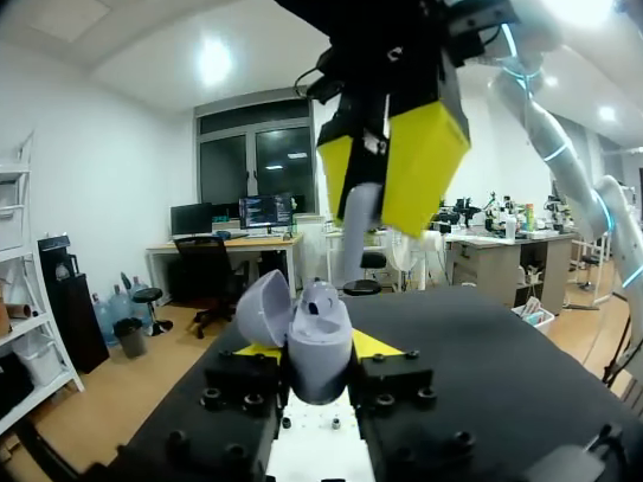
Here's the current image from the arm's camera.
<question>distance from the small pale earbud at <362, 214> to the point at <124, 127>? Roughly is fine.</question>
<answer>approx. 2.9 m</answer>
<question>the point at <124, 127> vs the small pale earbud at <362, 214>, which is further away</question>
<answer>the point at <124, 127></answer>
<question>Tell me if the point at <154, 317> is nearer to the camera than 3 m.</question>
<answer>yes</answer>
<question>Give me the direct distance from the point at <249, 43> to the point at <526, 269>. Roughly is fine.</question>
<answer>approx. 2.8 m</answer>
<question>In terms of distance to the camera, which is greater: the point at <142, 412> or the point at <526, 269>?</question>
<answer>the point at <526, 269></answer>
